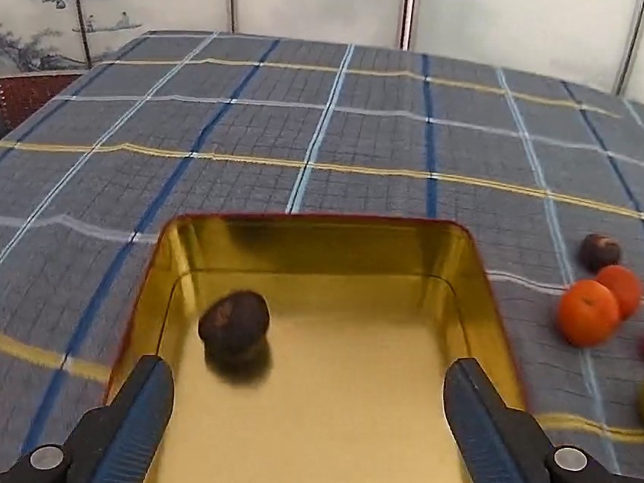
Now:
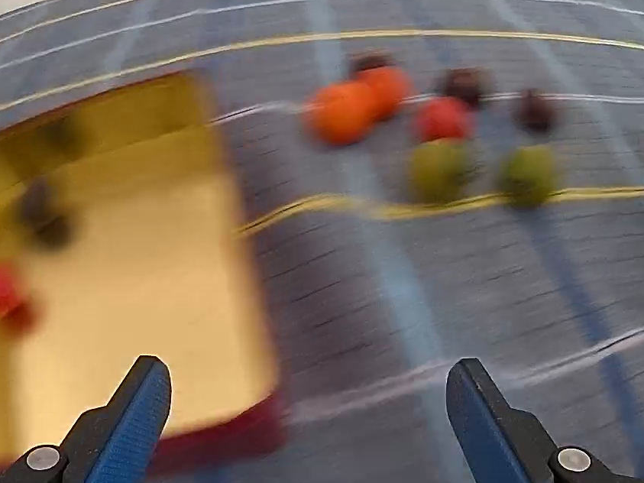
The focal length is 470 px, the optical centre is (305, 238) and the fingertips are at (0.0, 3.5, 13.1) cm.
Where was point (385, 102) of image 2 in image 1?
[627, 308]
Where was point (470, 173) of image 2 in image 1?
out of view
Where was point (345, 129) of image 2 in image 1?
[599, 335]
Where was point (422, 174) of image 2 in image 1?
out of view
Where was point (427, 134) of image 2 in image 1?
out of view
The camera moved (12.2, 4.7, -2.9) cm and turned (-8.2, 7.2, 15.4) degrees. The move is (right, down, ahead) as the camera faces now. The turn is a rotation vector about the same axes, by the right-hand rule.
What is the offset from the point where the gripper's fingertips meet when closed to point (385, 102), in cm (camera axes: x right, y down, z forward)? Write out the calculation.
In image 1: (627, 308)
Lens distortion: too large to triangulate
Depth ≈ 30.5 cm
Right of the camera ≈ 5.4 cm
Down from the camera ≈ -9.2 cm
From the fingertips = (right, down, depth) − fingertips = (5.4, -9.2, 30.5) − (0.0, 3.5, 13.1) = (5.4, -12.7, 17.4) cm
Between the fingers? no
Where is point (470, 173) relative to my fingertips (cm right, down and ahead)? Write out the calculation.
In image 1: out of view, so can't triangulate
Depth ≈ 25.6 cm
Right of the camera ≈ 9.5 cm
Down from the camera ≈ -3.7 cm
From the fingertips = (right, down, depth) − fingertips = (9.5, -3.7, 25.6) − (0.0, 3.5, 13.1) = (9.5, -7.2, 12.5) cm
Between the fingers? no
